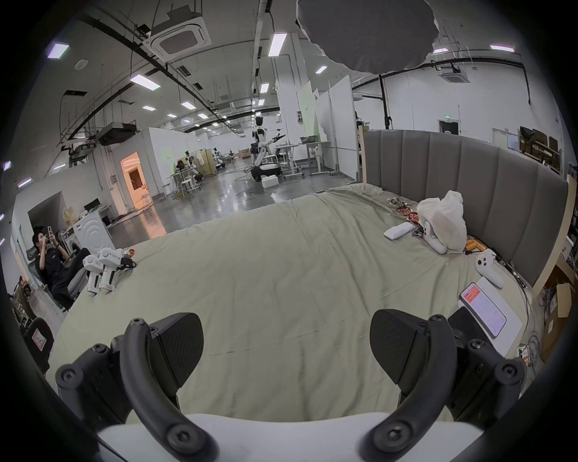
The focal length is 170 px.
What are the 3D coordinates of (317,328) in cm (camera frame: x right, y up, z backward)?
(5.6, -19.7, -31.0)

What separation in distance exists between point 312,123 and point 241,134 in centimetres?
388.7

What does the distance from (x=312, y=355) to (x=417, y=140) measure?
868 millimetres

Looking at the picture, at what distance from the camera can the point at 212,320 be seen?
35.4cm

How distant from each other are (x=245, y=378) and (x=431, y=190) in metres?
0.896

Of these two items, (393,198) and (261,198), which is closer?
(393,198)

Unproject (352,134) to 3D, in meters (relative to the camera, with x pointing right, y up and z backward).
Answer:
(0.987, 1.534, -2.309)

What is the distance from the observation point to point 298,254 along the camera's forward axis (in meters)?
0.538

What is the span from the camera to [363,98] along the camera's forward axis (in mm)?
6223

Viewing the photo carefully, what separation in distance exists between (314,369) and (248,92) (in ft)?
27.220

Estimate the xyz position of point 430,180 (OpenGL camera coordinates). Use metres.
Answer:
(0.610, 0.223, -0.554)

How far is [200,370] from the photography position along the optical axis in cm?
23.8

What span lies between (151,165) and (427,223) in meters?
7.513

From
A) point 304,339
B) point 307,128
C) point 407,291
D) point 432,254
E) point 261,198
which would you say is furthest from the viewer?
point 307,128

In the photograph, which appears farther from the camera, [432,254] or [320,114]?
[320,114]

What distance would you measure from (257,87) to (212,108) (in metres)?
2.093

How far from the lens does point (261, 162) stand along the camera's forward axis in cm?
386.9

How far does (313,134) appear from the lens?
3.375m

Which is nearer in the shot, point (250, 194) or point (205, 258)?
point (205, 258)

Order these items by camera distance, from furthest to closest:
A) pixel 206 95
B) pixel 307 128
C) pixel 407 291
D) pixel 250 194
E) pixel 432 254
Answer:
pixel 206 95 → pixel 307 128 → pixel 250 194 → pixel 432 254 → pixel 407 291

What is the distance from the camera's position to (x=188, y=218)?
2.809 m

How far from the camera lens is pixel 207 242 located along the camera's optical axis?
70.9 cm

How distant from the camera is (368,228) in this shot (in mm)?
587
